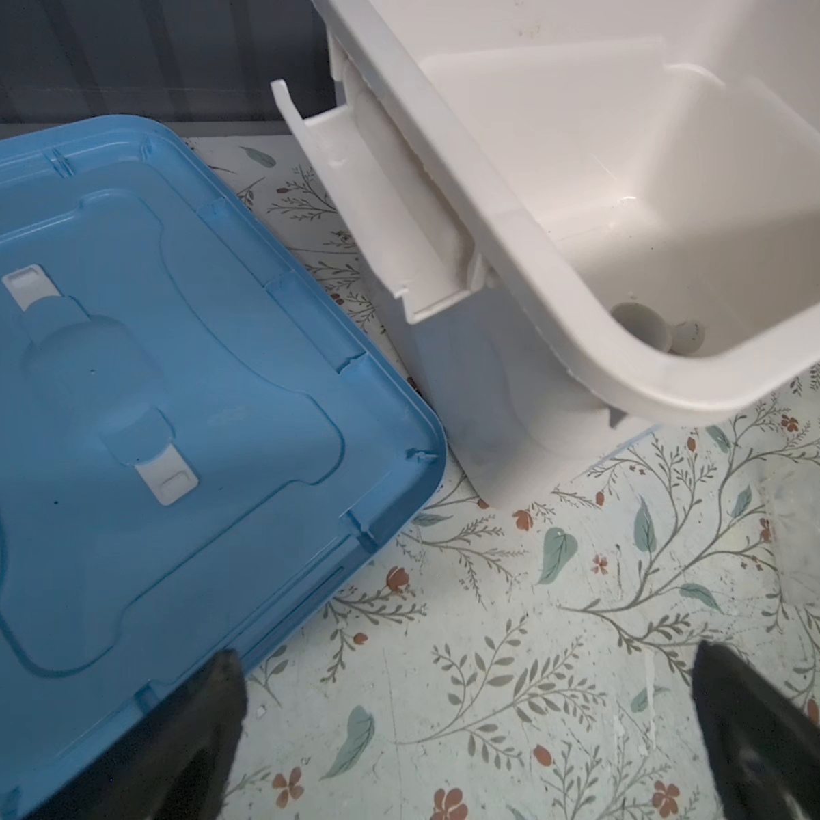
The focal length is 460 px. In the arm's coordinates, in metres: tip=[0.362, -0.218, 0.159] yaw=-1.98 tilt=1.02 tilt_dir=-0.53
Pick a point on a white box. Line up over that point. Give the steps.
White box: at (524, 233)
Spot straight below the gripper: (404, 696)
Gap right in the picture ~ 0.009 m
Gap up in the picture ~ 0.090 m
Picture right, in the arm's axes = (cos(yaw), sin(yaw)) = (cos(-1.98), sin(-1.98)) = (-0.398, -0.917)
Picture up, in the arm's axes = (-sin(yaw), cos(yaw)) = (0.917, -0.398)
Move = gap right * picture right + gap up * picture up = 0.009 * (-0.398, -0.917) + 0.090 * (0.917, -0.398) = (0.079, -0.044) m
Target = tip + move = (0.362, -0.218) + (0.079, -0.044) = (0.441, -0.262) m
Length of the move = sqrt(0.079**2 + (-0.044)**2) = 0.090 m
Lined up before the move (within 0.02 m)? 0.090 >= 0.02, so no
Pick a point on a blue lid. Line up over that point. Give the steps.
Blue lid: at (63, 391)
Spot straight below the gripper: (404, 696)
Gap right in the picture ~ -0.184 m
Gap up in the picture ~ 0.127 m
Picture right, in the arm's axes = (cos(yaw), sin(yaw)) = (cos(-1.98), sin(-1.98)) = (-0.398, -0.917)
Picture up, in the arm's axes = (-sin(yaw), cos(yaw)) = (0.917, -0.398)
Move = gap right * picture right + gap up * picture up = -0.184 * (-0.398, -0.917) + 0.127 * (0.917, -0.398) = (0.190, 0.118) m
Target = tip + move = (0.362, -0.218) + (0.190, 0.118) = (0.552, -0.100) m
Length of the move = sqrt(0.190**2 + 0.118**2) = 0.224 m
Lined up before the move (within 0.02 m)? 0.224 >= 0.02, so no
